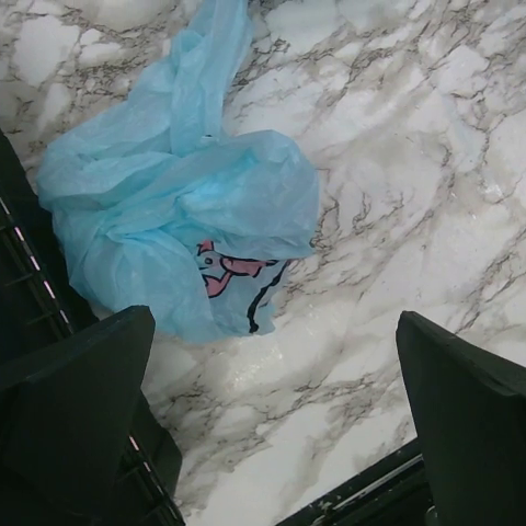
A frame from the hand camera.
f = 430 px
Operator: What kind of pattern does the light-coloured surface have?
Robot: Grey and brown marble veining
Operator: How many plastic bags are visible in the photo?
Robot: One
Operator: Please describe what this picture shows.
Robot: A crumpled, translucent light blue plastic bag with a pink and black printed design lies on a marble-patterned surface, with dark gripper fingers and black objects at the edges of the view.
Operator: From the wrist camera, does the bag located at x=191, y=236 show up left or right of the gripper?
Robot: left
